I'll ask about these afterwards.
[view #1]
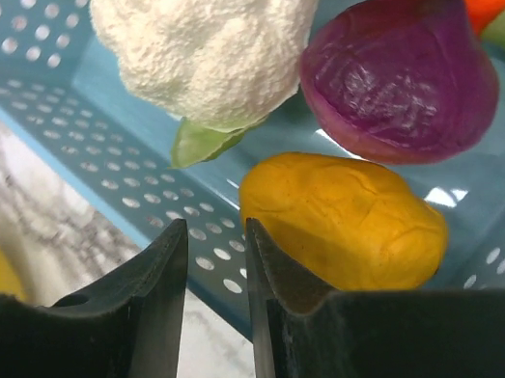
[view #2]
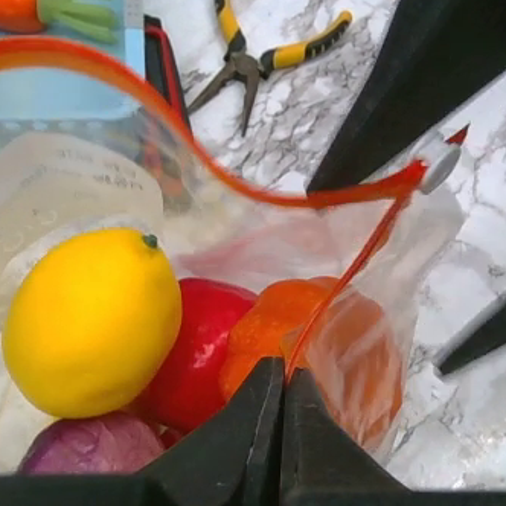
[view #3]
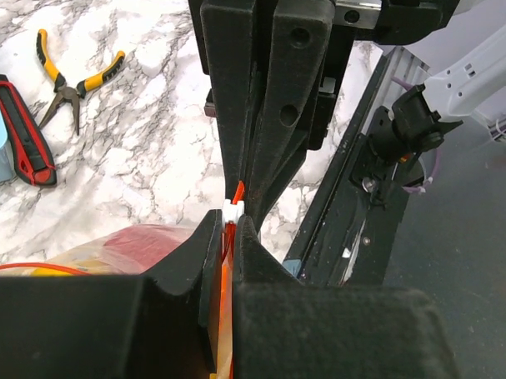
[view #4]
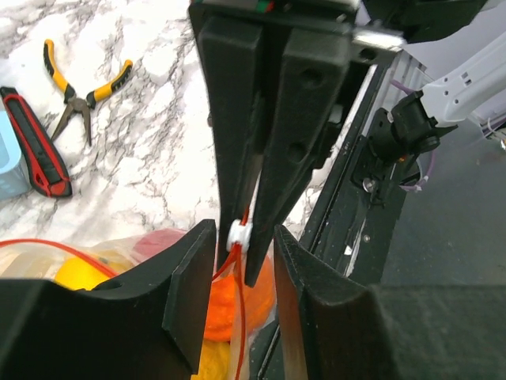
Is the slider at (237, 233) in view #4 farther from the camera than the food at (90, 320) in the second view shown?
no
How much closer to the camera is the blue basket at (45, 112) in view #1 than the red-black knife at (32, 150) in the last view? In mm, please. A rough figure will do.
150 mm
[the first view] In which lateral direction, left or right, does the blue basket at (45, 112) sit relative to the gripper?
left
